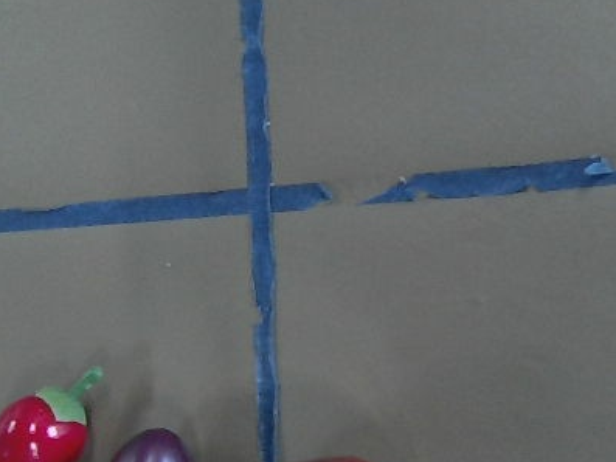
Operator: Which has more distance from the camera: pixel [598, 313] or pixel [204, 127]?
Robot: pixel [204, 127]
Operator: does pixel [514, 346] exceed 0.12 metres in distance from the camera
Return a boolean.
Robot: true
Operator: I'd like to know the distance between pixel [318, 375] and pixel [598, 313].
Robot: around 0.101 metres
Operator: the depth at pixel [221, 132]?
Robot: around 0.286 metres
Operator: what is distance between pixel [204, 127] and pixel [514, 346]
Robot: around 0.145 metres
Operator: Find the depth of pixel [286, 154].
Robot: around 0.275 metres
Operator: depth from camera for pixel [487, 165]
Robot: around 0.249 metres
